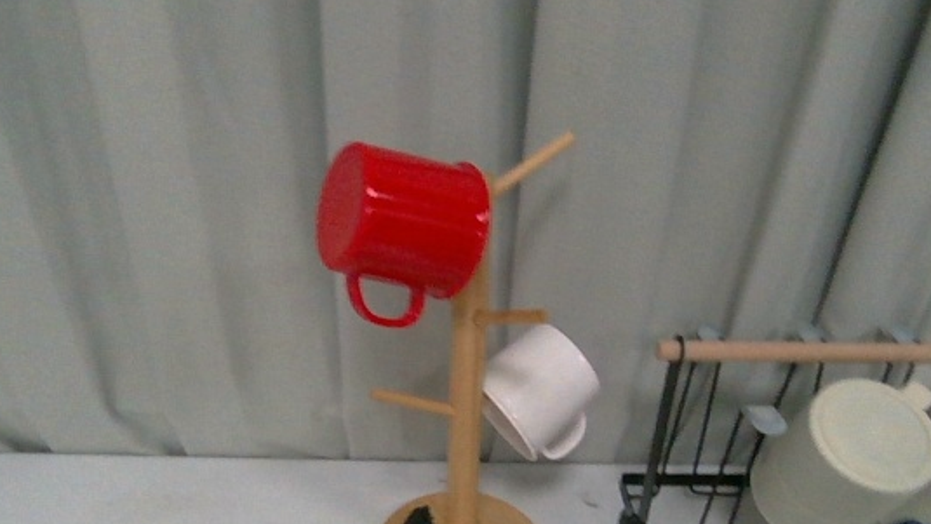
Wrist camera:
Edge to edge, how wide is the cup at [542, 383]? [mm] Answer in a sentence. The real width of the cup at [542, 383] is roughly 79 millimeters.
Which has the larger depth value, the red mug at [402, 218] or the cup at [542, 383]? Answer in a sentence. Comparing the cup at [542, 383] and the red mug at [402, 218], the more distant object is the cup.
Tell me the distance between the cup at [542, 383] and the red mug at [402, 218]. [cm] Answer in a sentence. Between the cup at [542, 383] and the red mug at [402, 218], the distance is 16 centimeters.
